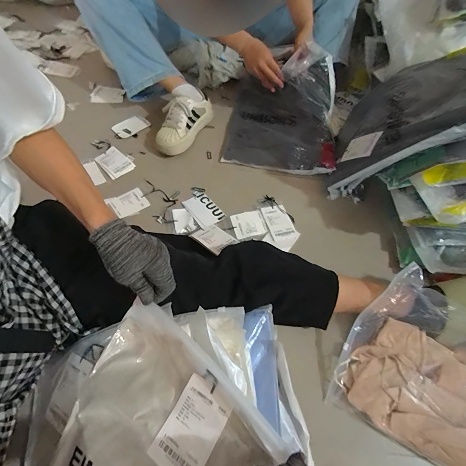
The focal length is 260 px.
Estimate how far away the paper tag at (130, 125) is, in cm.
80.7
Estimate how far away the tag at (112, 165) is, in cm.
72.9
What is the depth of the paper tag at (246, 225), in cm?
64.6
